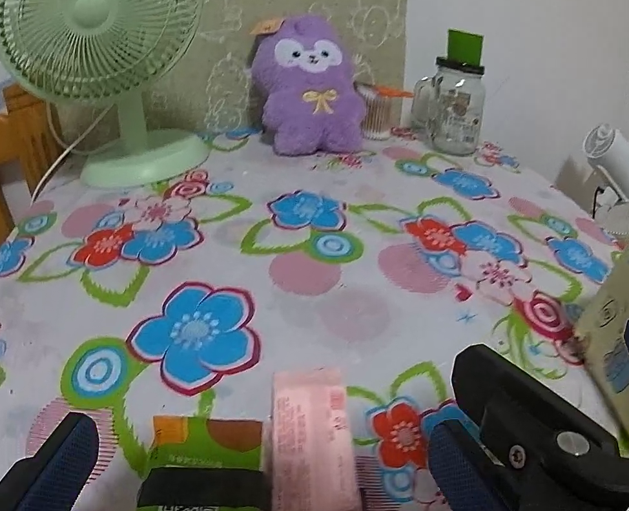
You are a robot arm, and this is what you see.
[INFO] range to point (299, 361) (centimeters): 22.7
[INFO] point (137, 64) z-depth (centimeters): 33.6
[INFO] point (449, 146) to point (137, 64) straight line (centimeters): 42.5
